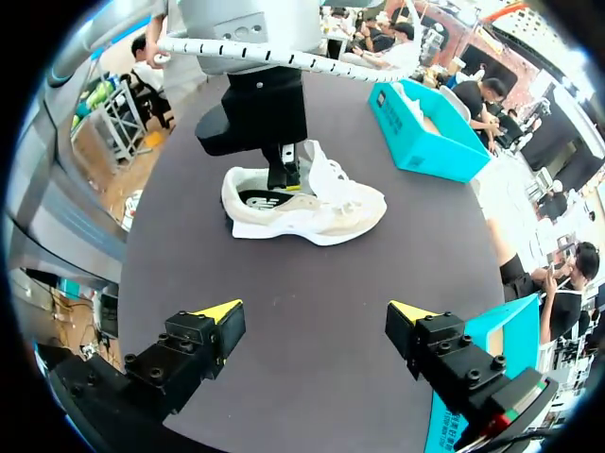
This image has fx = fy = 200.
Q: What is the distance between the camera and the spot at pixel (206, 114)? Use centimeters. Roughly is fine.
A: Roughly 16 centimeters from the viewpoint.
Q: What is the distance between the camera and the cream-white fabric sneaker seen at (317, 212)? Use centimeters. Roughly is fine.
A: Roughly 29 centimeters from the viewpoint.
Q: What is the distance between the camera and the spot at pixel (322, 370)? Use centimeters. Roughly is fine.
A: Roughly 27 centimeters from the viewpoint.
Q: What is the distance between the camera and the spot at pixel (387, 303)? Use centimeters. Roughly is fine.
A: Roughly 33 centimeters from the viewpoint.
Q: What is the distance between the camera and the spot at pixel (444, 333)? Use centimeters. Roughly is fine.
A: Roughly 6 centimeters from the viewpoint.
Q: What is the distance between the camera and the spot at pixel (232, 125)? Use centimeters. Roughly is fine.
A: Roughly 14 centimeters from the viewpoint.
